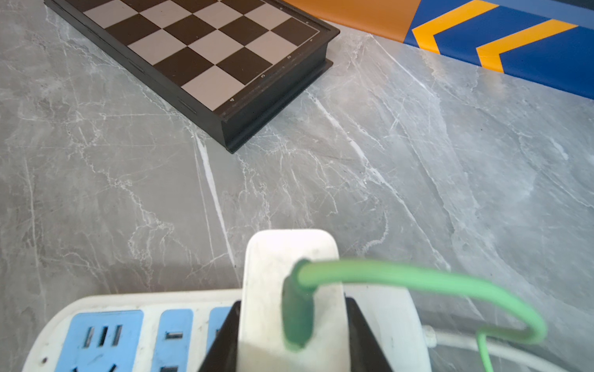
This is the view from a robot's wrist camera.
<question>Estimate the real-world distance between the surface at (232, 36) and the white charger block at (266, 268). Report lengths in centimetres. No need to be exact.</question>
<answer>approximately 22 cm</answer>
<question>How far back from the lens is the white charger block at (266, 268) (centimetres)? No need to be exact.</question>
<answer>approximately 9 cm</answer>
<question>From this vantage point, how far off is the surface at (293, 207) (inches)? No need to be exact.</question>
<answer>approximately 8 in</answer>
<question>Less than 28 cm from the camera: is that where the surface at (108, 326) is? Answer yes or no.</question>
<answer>yes</answer>
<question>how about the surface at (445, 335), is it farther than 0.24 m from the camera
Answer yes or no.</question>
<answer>no</answer>
